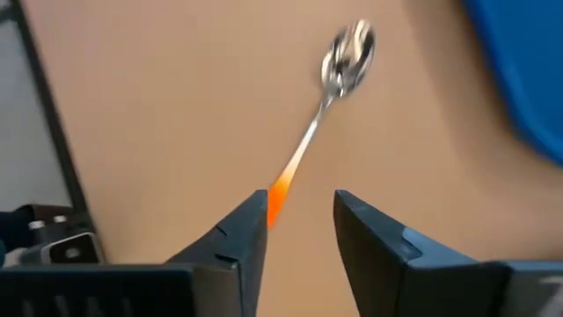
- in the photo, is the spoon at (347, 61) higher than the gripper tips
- yes
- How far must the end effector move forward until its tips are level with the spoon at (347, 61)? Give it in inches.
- approximately 5.6 inches
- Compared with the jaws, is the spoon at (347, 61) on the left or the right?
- right
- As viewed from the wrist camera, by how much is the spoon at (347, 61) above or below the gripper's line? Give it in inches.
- 1.9 inches up
